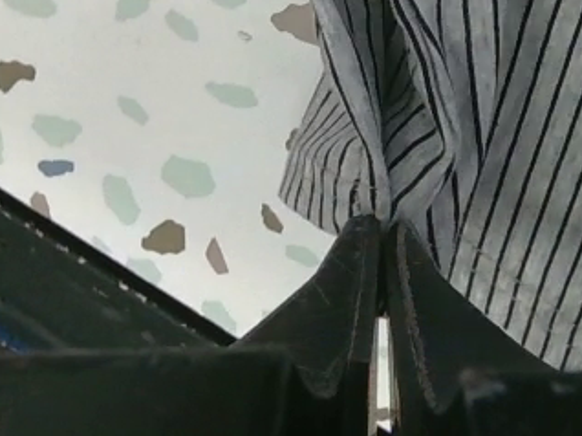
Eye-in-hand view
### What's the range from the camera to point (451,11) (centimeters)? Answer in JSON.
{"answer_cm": 16.6}

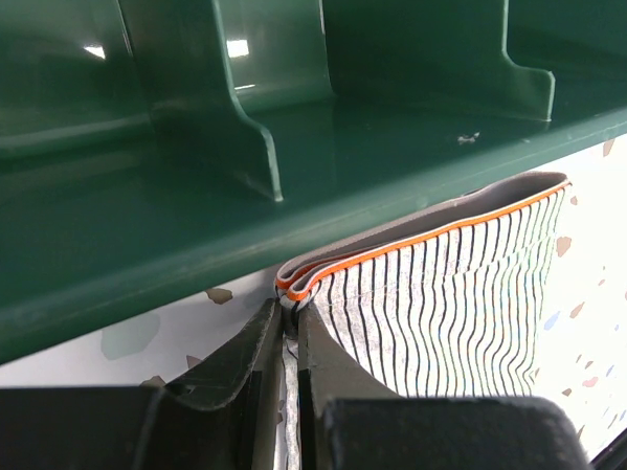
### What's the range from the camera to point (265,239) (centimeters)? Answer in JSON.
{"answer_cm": 4.8}

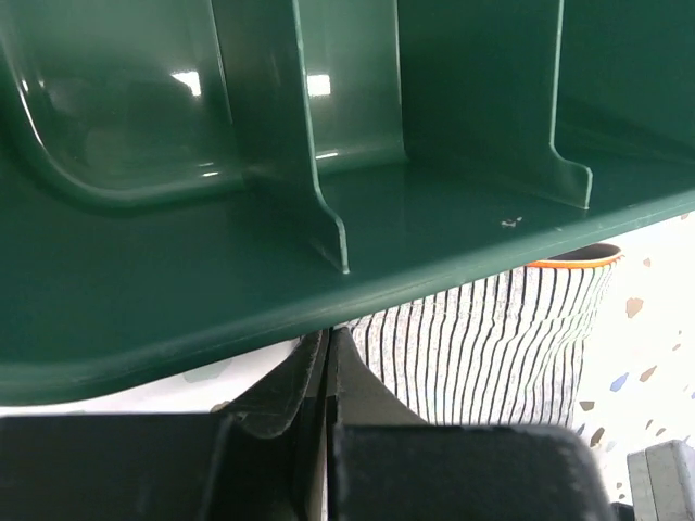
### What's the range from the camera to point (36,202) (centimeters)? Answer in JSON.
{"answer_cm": 10.4}

